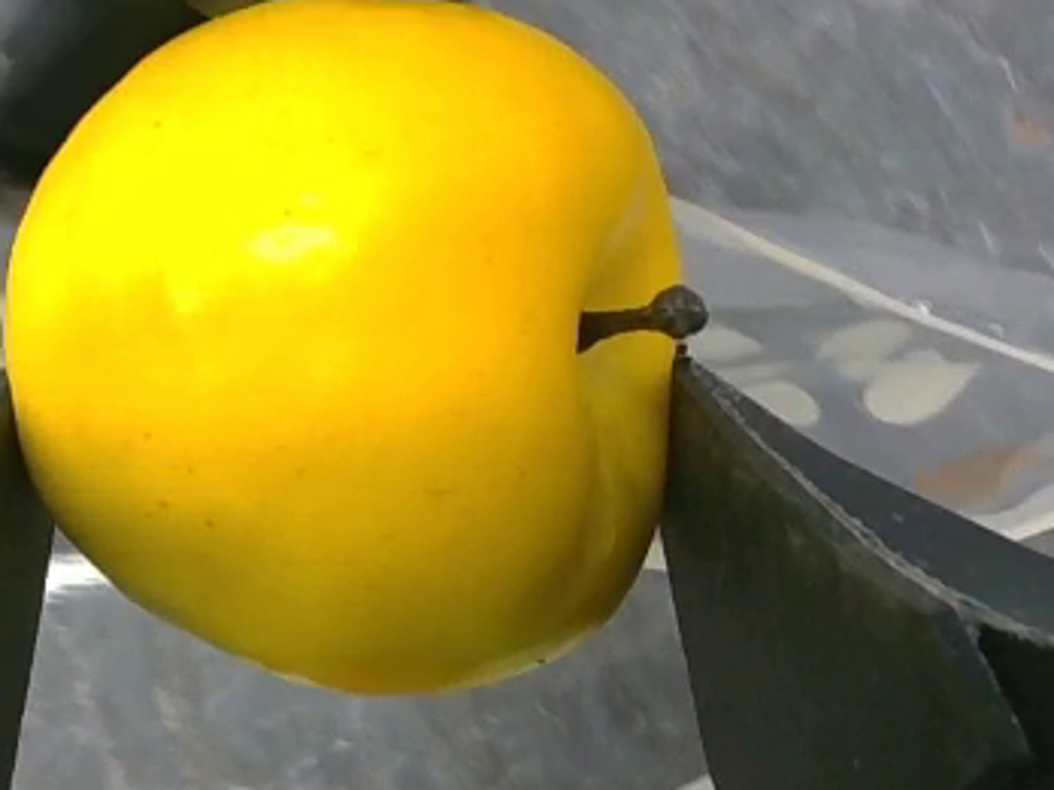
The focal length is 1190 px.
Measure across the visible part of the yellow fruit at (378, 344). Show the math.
Actual span ≈ 7.2 cm
Endpoints: (8, 316), (669, 367)
Span in the image = sqrt((669 - 8)^2 + (367 - 316)^2) = 663 px
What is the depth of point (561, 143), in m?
0.12
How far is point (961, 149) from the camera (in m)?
0.46
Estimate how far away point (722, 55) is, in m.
0.49
